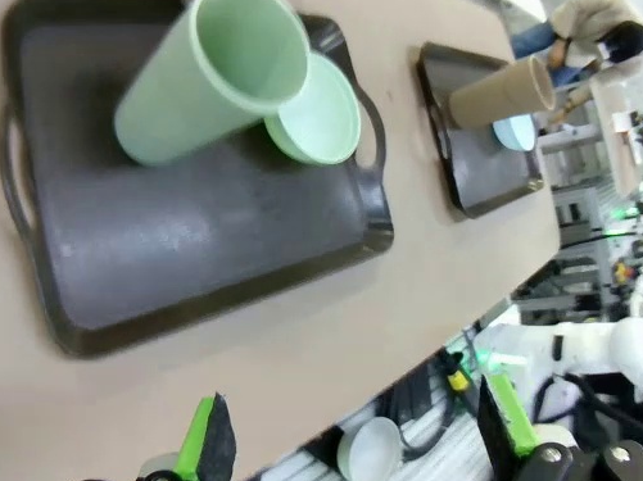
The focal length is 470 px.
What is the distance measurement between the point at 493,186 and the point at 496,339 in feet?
1.26

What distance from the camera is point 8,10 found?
26.7cm

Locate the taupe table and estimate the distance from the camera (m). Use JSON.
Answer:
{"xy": [334, 348], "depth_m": 0.494}

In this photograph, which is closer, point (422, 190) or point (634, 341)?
point (422, 190)

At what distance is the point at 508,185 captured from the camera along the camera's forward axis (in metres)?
0.84

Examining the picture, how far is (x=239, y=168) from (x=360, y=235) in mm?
171

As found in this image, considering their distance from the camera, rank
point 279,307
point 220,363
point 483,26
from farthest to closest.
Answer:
point 483,26 → point 279,307 → point 220,363

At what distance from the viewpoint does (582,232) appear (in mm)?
2250

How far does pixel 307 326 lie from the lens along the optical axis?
47.2 cm

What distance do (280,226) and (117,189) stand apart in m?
0.17

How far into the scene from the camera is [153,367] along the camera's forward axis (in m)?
0.36

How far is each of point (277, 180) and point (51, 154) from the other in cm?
22.2

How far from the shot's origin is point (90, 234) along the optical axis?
0.33m

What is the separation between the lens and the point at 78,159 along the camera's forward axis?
32.7 centimetres

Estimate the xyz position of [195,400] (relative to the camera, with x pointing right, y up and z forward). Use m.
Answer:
(-0.108, -0.139, 0.378)

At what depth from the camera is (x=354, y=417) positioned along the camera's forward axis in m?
0.69

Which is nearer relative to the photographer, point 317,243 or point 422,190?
point 317,243

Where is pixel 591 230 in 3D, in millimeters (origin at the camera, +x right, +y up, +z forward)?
(1415, 46, 2171)
